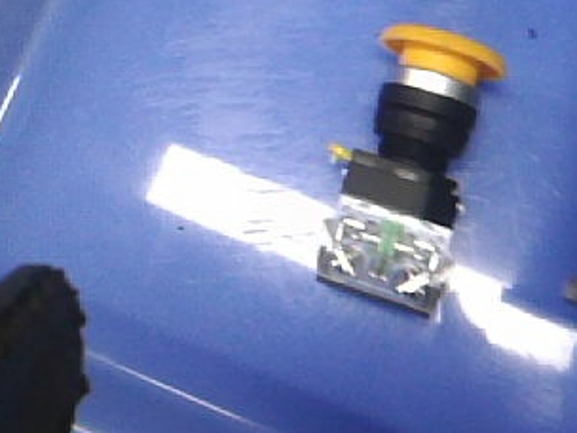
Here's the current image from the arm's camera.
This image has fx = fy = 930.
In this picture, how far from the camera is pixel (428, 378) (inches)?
10.9 inches or so.
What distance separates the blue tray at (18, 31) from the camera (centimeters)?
29.4 centimeters, roughly.
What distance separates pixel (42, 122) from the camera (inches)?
11.7 inches.
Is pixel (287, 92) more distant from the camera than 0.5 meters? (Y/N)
N
